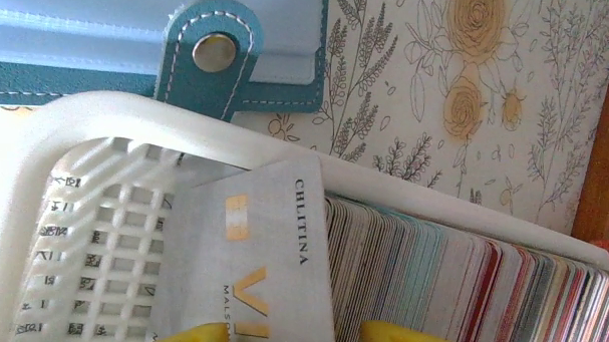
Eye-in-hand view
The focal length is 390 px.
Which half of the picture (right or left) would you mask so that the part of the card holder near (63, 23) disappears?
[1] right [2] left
[2] left
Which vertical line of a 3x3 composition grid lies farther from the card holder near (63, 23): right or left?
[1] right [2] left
[1] right
